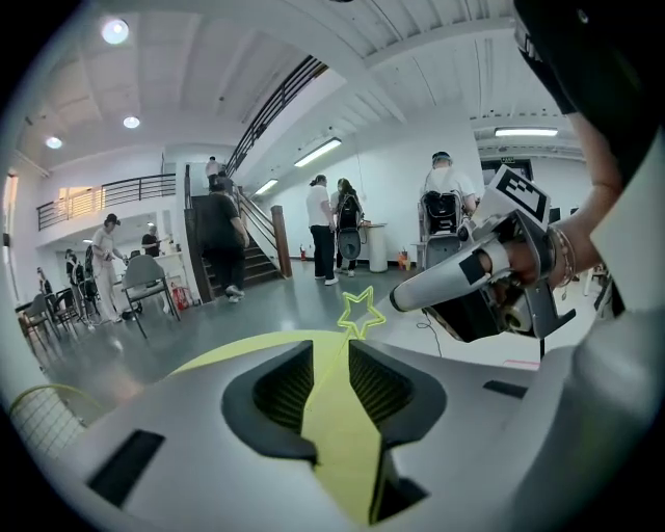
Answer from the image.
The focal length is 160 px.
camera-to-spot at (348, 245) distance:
2.2 meters
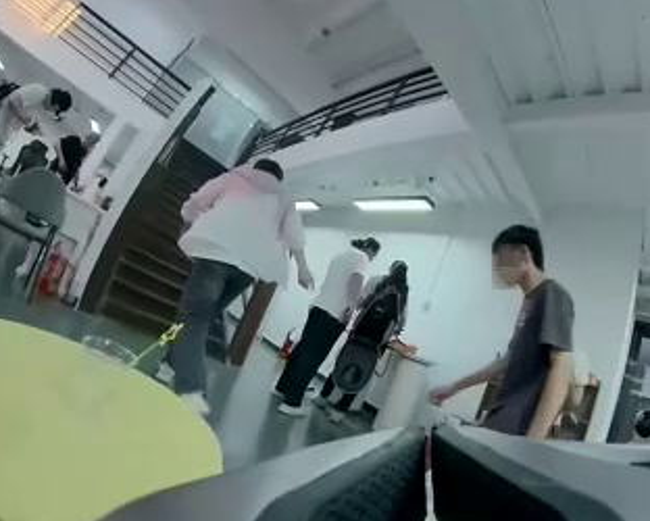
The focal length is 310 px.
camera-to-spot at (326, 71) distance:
6.9 meters
